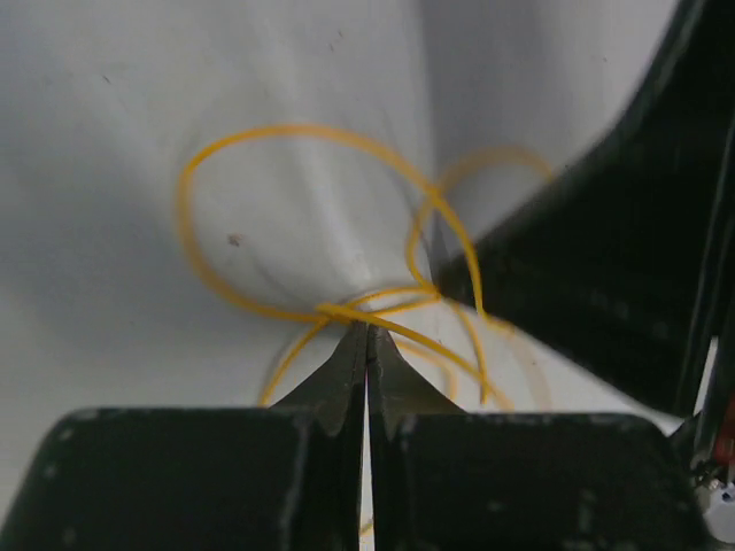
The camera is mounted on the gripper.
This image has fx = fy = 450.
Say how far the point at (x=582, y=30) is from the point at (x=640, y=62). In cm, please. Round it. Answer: It's about 3 centimeters.
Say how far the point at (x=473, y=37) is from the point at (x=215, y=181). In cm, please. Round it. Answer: It's about 9 centimeters.
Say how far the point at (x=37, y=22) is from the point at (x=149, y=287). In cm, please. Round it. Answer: It's about 6 centimeters.
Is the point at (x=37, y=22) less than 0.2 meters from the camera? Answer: yes
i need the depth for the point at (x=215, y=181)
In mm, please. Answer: Estimated at 119 millimeters.
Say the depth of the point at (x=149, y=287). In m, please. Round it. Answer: About 0.12 meters.
